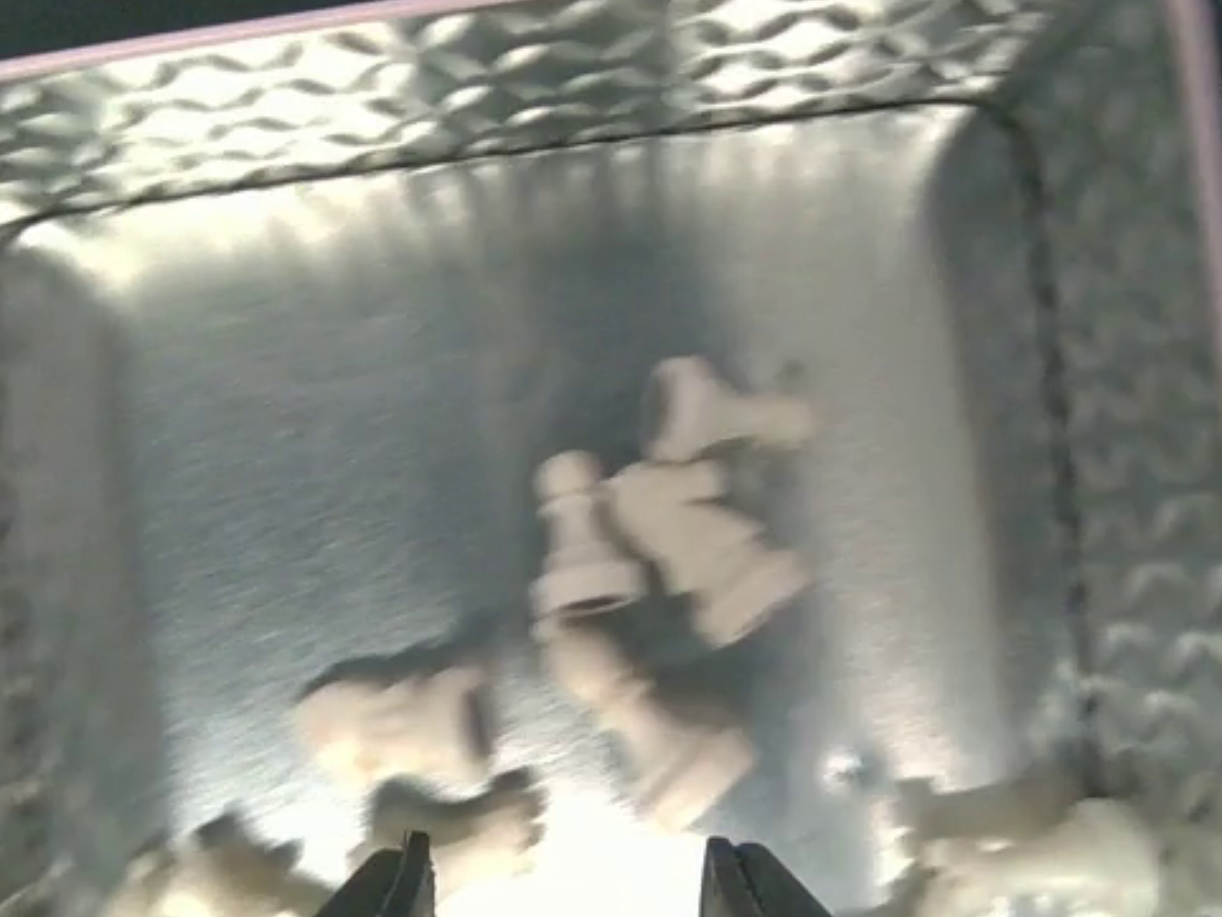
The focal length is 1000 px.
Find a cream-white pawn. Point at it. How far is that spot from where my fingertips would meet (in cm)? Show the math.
Where the fingertips would meet: pixel (567, 900), depth ≈ 9.6 cm
Cream-white pawn: pixel (710, 549), depth ≈ 14.9 cm
Forward = object depth − fingertip depth = 14.9 − 9.6 = 5.3 cm
Right of the fingertips ≈ 2.3 cm
Down from the fingertips ≈ -3.4 cm
Straight-line distance = √(forward² + right² + down²) = √(5.3² + 2.3² + (-3.4)²) = 6.7 cm
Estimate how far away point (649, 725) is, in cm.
15.5
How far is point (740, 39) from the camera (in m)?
0.130
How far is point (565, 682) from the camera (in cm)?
15.8
